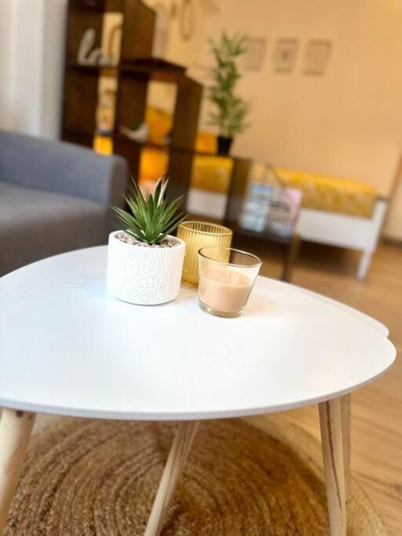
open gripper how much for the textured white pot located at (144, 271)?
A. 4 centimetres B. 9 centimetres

B.

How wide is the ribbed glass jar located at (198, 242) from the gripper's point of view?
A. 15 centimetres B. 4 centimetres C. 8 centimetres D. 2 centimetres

C.

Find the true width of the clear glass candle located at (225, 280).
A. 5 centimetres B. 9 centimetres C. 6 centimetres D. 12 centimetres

B.

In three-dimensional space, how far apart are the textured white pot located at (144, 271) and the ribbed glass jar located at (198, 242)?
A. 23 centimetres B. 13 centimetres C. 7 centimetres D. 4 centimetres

B.

